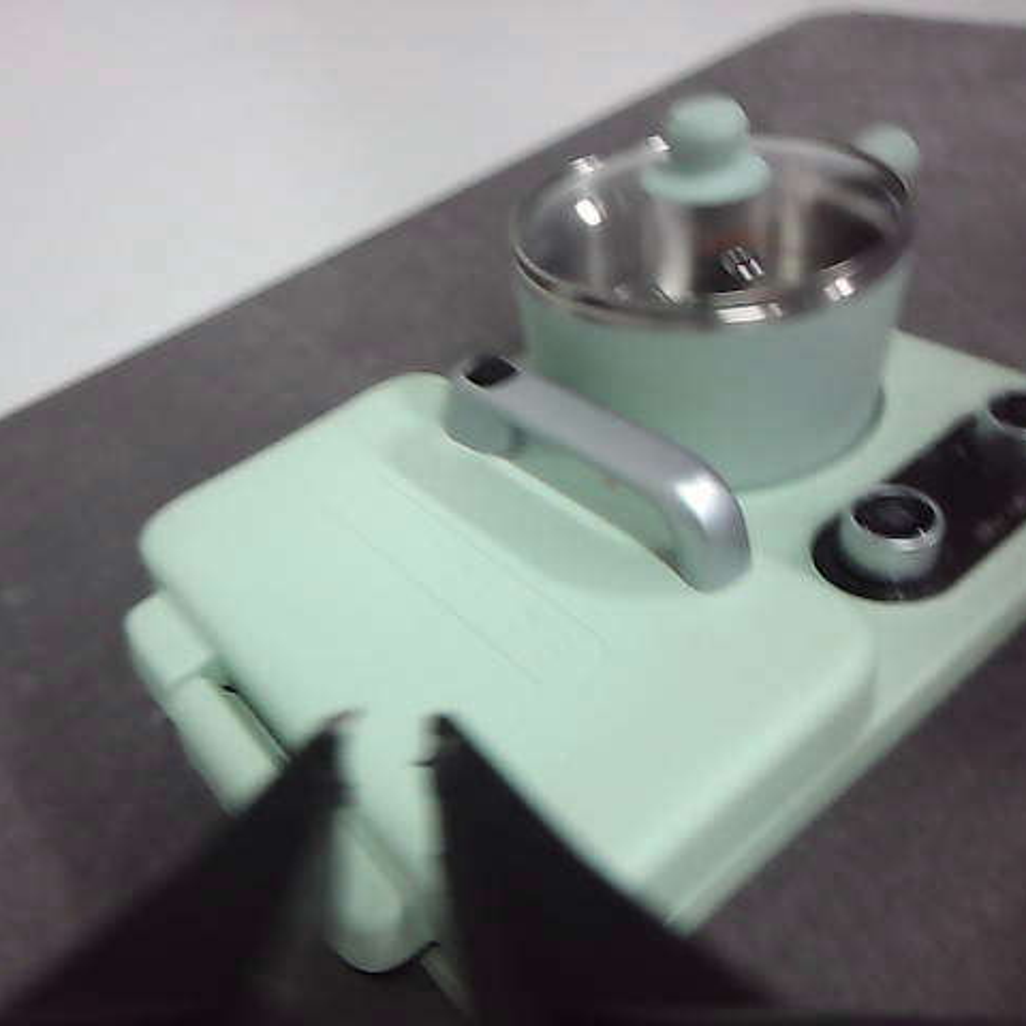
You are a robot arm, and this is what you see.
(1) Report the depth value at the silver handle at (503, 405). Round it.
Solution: Approximately 14in.
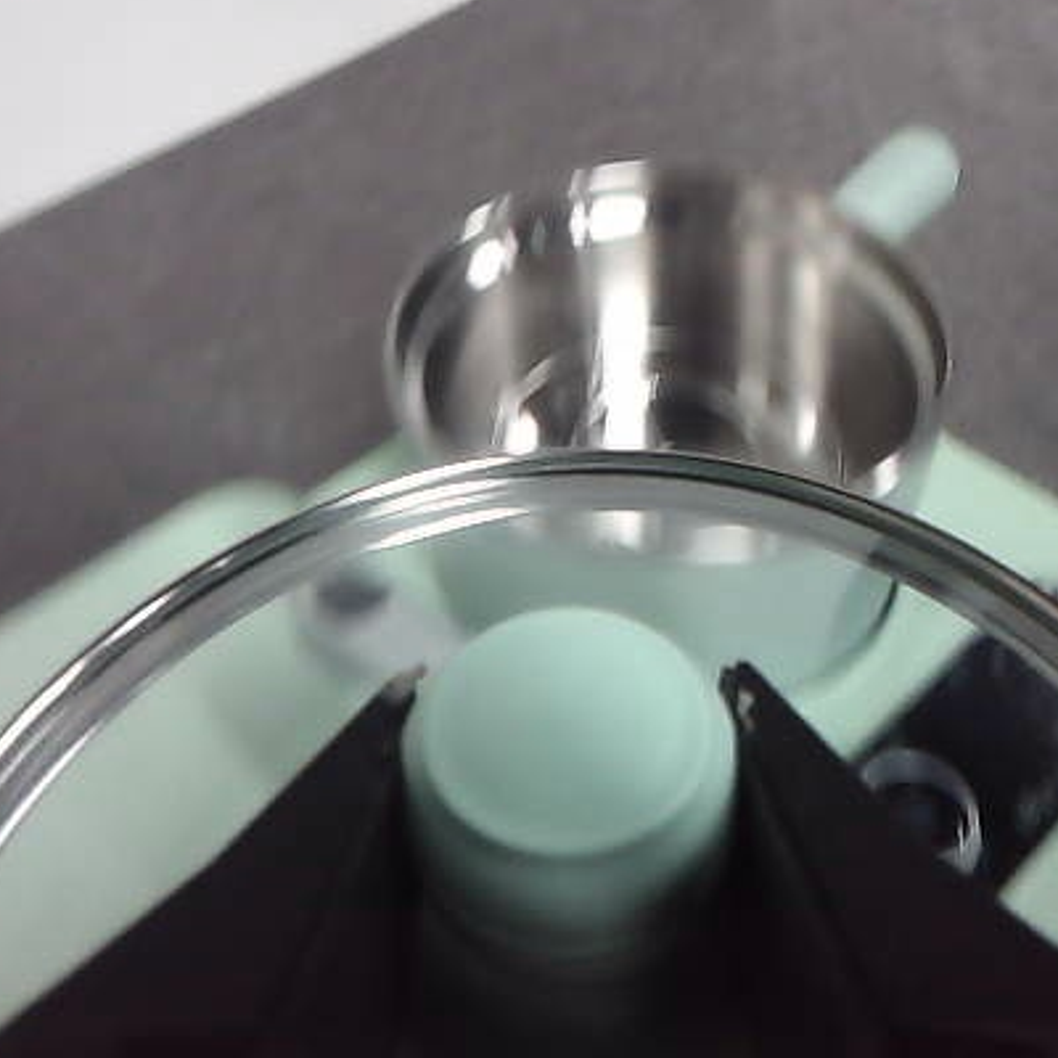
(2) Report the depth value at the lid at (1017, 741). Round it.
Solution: Approximately 13in.
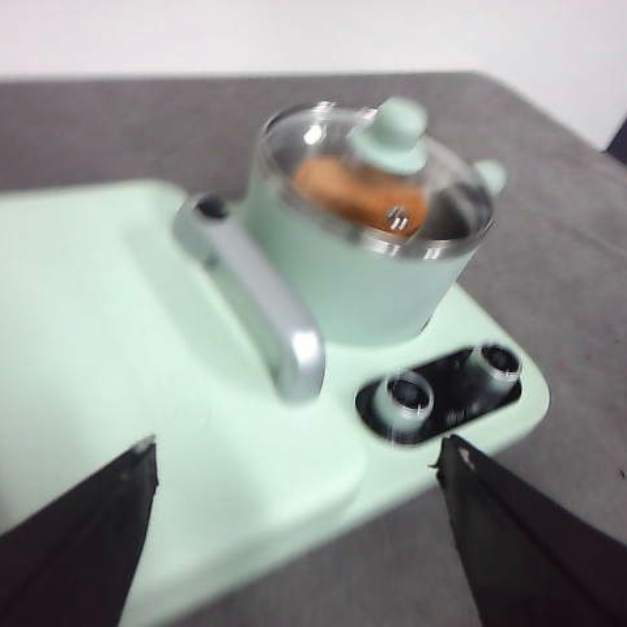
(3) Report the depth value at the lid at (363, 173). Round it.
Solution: Approximately 15in.
